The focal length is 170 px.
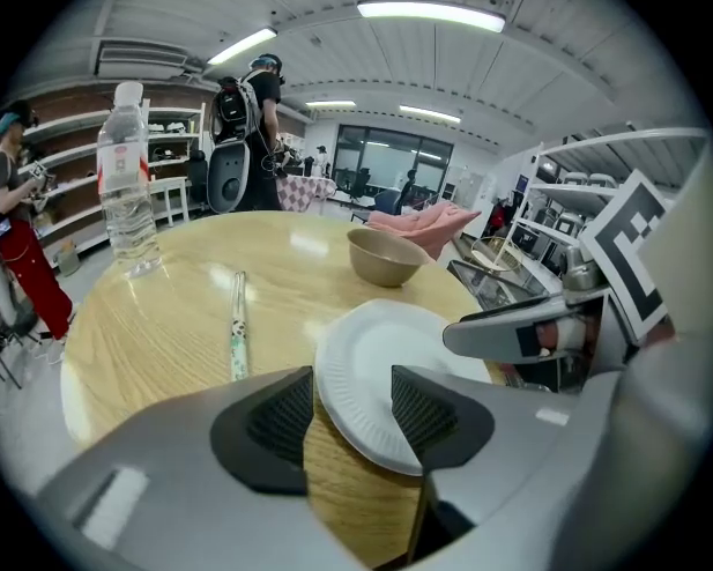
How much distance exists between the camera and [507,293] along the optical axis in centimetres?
53.0

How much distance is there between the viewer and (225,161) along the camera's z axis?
74.3 cm

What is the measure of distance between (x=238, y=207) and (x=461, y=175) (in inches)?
189.89

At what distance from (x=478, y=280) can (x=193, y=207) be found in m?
3.512

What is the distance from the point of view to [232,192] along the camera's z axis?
32.65 inches

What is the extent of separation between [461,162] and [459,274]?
4.691 m

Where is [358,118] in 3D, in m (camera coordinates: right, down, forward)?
(0.131, -4.337, 3.453)

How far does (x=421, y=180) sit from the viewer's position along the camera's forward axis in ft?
12.985

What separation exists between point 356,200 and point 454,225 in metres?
4.147

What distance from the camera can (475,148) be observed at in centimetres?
311.6

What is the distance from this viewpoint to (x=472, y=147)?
313.1 cm

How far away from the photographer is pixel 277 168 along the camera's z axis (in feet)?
3.237

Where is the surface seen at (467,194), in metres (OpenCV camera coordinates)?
(2.819, -2.241, 3.701)

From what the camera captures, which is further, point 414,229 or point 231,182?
point 414,229

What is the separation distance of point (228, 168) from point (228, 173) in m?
0.036

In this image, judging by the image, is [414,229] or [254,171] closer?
[254,171]

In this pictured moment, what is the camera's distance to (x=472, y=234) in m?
4.080

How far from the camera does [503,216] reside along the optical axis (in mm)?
3652

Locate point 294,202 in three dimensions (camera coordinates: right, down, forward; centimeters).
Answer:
(-50.0, -67.0, 127.6)

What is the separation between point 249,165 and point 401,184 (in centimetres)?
427.1
